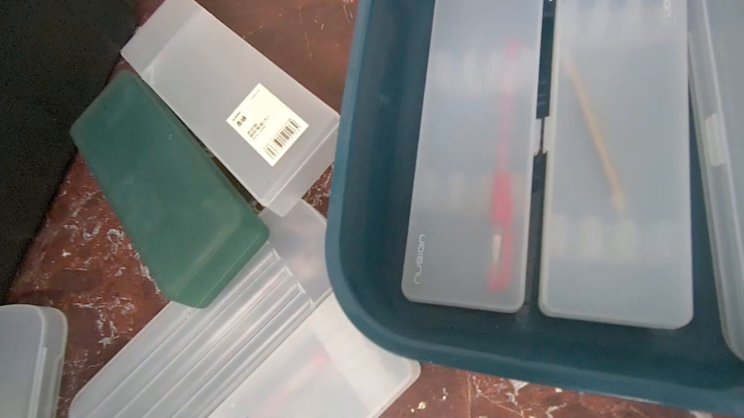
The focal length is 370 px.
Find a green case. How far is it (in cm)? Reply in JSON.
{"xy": [195, 229], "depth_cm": 23.3}
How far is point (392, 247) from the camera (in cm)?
22.5
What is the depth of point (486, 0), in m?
0.24
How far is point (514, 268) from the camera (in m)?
0.20
